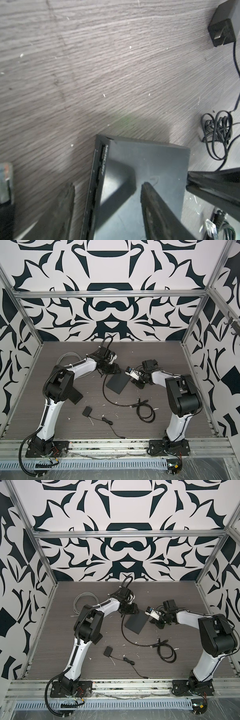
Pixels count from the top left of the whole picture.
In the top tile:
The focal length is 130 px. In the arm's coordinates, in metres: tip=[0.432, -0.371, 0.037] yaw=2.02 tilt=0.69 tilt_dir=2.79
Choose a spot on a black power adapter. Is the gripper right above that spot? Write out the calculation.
Black power adapter: at (225, 22)
Going straight down, the gripper lands at: (105, 192)
Offset right in the picture ≈ 0.181 m
Offset up in the picture ≈ 0.165 m
Picture right, in the arm's axes = (cos(yaw), sin(yaw)) = (cos(2.02), sin(2.02)) = (-0.434, 0.901)
Picture up, in the arm's axes = (-sin(yaw), cos(yaw)) = (-0.901, -0.434)
Move = offset right × picture right + offset up × picture up = 0.181 × (-0.434, 0.901) + 0.165 × (-0.901, -0.434) = (-0.227, 0.091) m
Target = tip + move = (0.432, -0.371) + (-0.227, 0.091) = (0.205, -0.280) m
Length of the move = √((-0.227)² + 0.091²) = 0.245 m
Lined up (within 0.02 m)? 0.245 ≥ 0.02, so no
